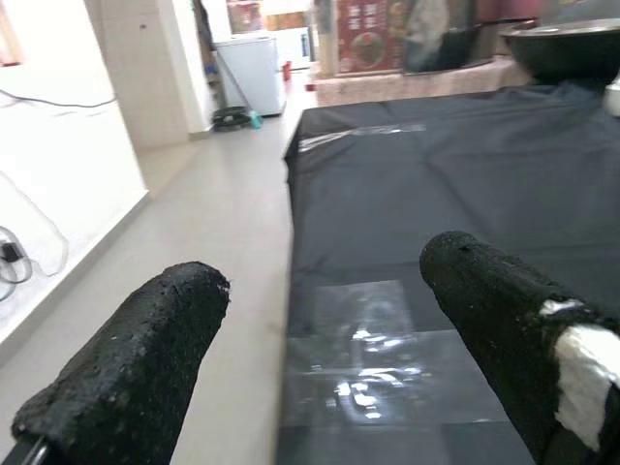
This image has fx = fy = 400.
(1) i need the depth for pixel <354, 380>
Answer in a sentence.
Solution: Looking through the camera, pixel <354, 380> is about 19.8 centimeters away.
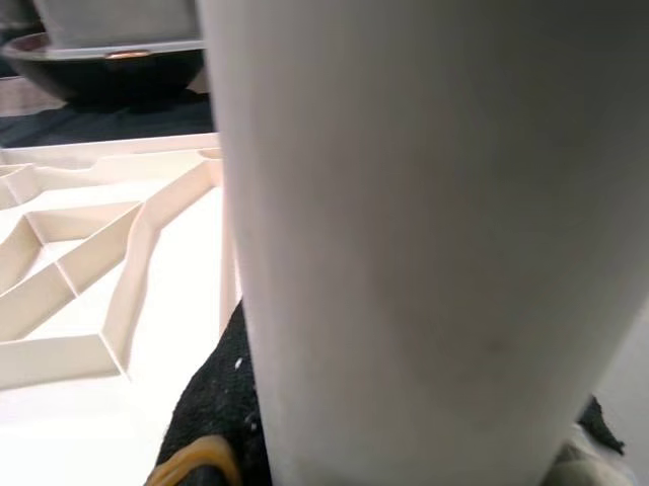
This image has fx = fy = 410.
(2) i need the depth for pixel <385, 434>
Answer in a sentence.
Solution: Looking through the camera, pixel <385, 434> is about 6.2 centimeters away.
